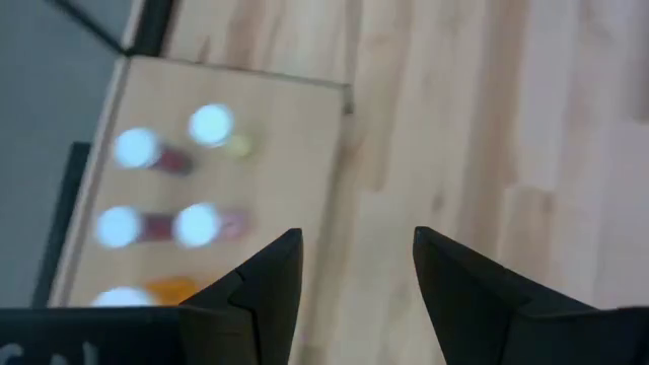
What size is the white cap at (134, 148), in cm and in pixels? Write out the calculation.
Actual size: about 2.8 cm
Endpoints: (115, 148), (160, 148)
Size in pixels = 160 - 115 = 45 px
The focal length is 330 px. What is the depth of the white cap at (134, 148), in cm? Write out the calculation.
Depth = focal length * actual size / size in pixels = 330 * 2.8 / 45 = 20.5 cm
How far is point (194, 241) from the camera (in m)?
0.204
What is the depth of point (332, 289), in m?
0.300
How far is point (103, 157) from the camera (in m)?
0.291
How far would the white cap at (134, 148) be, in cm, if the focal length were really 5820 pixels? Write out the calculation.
Depth = focal length * actual size / size in pixels = 5820 * 2.8 / 45 = 362.1 cm
